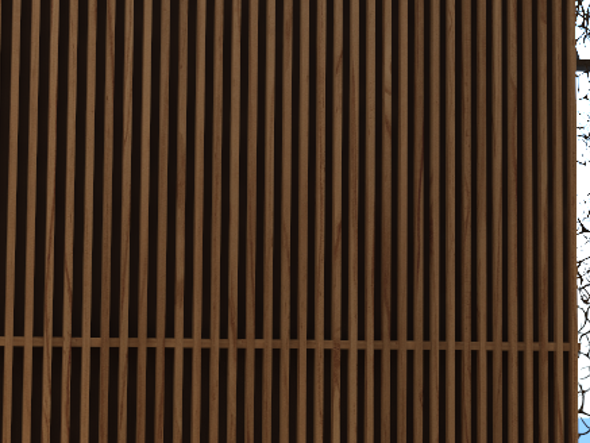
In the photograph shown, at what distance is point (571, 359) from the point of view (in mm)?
5624

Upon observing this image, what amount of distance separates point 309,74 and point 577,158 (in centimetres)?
169

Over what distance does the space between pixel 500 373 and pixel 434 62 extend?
144 centimetres

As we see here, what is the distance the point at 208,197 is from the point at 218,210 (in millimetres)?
81

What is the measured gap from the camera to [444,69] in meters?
5.57

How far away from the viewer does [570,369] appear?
5631mm

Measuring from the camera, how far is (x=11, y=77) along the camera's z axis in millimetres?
4813

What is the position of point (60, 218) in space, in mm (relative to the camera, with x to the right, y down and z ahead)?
(-970, -14, 4889)

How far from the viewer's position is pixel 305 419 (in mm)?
5141

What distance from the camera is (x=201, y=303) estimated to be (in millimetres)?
5075

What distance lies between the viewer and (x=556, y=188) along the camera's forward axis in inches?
223

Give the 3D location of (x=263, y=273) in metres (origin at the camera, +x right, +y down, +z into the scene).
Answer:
(-0.14, 0.22, 5.15)

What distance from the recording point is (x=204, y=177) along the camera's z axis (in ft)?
16.8

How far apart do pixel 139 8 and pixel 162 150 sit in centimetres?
62

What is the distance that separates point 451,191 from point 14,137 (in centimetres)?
197

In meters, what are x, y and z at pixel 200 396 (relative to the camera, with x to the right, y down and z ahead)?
(-0.40, 0.74, 5.04)

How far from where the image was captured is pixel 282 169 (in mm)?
5214

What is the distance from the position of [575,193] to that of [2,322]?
271cm
